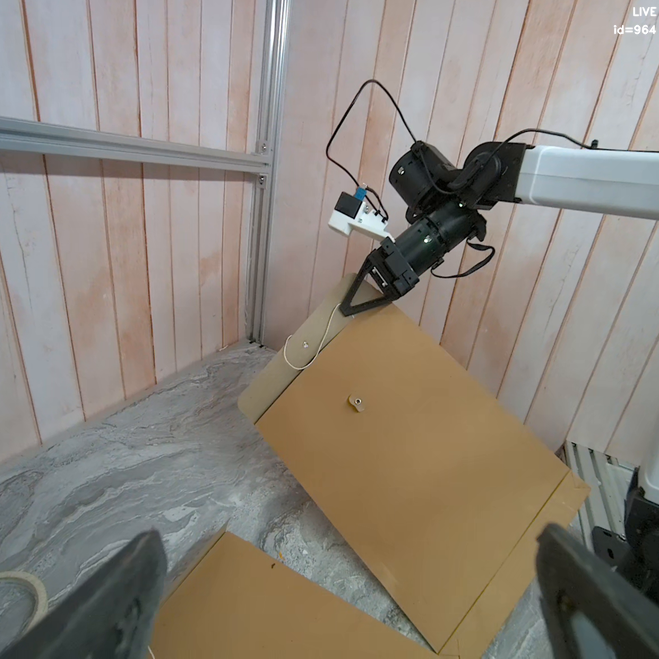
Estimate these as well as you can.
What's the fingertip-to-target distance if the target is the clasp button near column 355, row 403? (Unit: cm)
38.3
